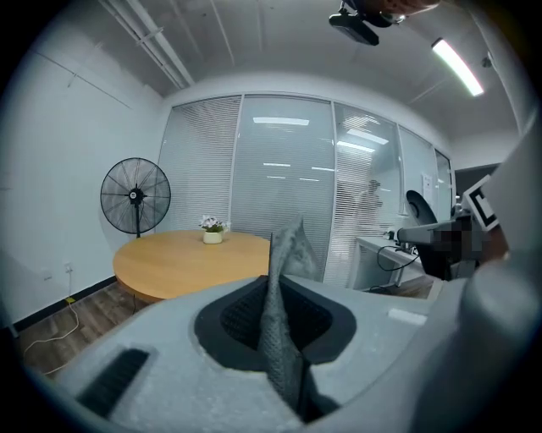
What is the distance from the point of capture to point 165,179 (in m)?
1.174

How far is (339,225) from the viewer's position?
1294mm

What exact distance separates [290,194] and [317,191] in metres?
0.281

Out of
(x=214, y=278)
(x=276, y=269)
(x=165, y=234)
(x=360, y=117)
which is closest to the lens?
(x=276, y=269)

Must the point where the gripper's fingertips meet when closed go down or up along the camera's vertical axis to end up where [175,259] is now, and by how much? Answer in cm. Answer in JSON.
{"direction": "down", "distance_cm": 16.4}

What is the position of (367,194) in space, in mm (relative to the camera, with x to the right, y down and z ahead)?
(1127, -223, 1273)

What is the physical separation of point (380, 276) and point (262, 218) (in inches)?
69.61

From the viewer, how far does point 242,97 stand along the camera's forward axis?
1.228 m

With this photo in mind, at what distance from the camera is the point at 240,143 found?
1.267 meters

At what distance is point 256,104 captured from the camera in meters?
1.236

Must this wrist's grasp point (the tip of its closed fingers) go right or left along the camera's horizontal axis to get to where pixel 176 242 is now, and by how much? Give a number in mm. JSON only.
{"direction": "left", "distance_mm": 631}

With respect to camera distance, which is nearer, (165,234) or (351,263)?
(165,234)

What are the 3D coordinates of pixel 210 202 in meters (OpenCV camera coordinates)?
(-0.656, -0.115, 1.305)

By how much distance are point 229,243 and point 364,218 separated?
1448 mm

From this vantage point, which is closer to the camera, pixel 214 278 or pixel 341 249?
pixel 214 278

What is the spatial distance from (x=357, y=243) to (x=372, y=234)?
267mm

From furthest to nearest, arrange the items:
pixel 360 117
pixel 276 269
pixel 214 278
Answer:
pixel 360 117
pixel 214 278
pixel 276 269

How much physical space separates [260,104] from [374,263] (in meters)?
2.393

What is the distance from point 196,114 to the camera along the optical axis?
126.0cm

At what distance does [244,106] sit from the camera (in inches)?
48.80

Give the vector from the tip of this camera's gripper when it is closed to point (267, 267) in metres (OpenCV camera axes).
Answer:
(-0.026, 0.196, 0.446)

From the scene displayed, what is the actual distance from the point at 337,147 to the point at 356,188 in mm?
509

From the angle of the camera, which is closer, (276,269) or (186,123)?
(276,269)

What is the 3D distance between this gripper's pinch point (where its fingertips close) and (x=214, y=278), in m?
0.420

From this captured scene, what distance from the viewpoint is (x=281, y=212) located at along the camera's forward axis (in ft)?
4.272

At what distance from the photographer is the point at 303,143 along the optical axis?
125.7cm

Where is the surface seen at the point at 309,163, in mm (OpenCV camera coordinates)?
(405, -524, 1269)
